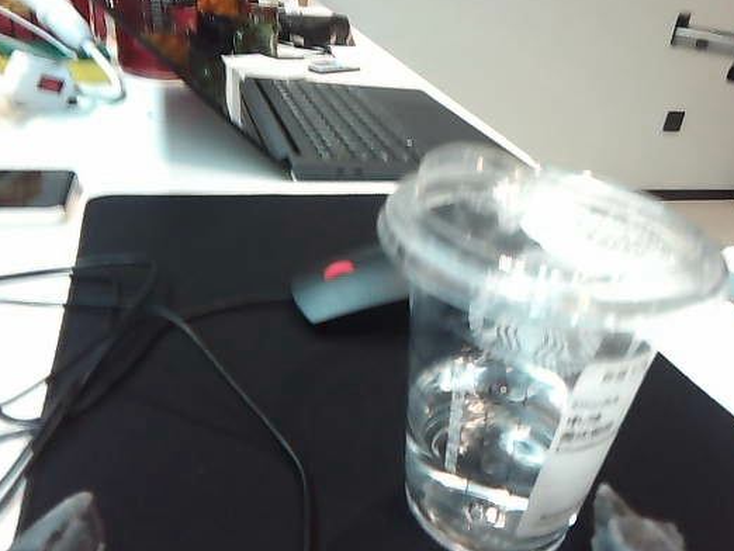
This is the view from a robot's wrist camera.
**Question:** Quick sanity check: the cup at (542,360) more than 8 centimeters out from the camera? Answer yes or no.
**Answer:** Yes.

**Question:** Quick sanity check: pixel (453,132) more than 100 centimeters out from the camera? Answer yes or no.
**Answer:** No.

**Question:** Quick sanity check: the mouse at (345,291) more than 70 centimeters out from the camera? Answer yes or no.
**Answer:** No.

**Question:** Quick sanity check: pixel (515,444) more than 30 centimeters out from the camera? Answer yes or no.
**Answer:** No.

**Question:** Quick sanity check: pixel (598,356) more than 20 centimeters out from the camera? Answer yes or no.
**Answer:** No.

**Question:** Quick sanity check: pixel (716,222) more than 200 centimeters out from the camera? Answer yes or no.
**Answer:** Yes.

